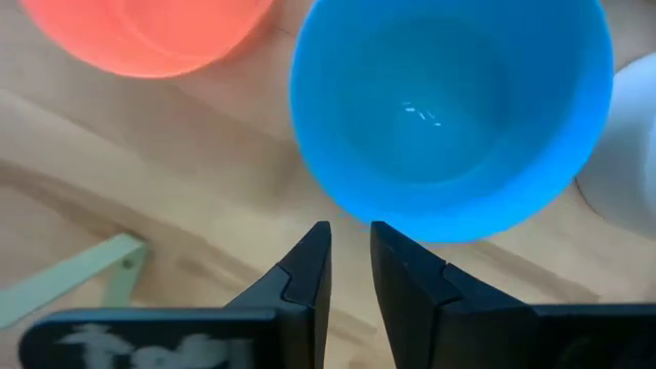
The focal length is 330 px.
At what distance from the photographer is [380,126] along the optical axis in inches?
6.85

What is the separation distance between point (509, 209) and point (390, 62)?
0.293 feet

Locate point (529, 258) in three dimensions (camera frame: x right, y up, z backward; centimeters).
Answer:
(11.1, -4.1, -18.2)

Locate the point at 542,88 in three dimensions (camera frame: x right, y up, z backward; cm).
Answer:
(9.4, 4.1, -14.3)

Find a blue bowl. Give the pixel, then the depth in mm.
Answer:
(445, 113), 171 mm

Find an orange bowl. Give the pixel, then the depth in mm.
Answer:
(149, 30), 176 mm

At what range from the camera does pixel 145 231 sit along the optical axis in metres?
0.20

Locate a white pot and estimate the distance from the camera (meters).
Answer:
[625, 154], 0.140 meters

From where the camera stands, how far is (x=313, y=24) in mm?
127

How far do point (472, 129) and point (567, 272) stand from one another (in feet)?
0.32

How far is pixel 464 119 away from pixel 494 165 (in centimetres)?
2.7

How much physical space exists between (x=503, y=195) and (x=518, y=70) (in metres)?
0.06

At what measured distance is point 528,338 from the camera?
38 millimetres

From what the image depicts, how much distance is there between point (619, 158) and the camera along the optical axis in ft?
0.47

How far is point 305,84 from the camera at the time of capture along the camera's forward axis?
13.6 cm

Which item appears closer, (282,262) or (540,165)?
(282,262)

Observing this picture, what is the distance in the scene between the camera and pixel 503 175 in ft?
0.52

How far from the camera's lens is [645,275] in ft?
0.58

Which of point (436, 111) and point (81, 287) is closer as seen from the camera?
point (436, 111)

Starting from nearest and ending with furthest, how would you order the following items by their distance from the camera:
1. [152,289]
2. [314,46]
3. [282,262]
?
1. [282,262]
2. [314,46]
3. [152,289]
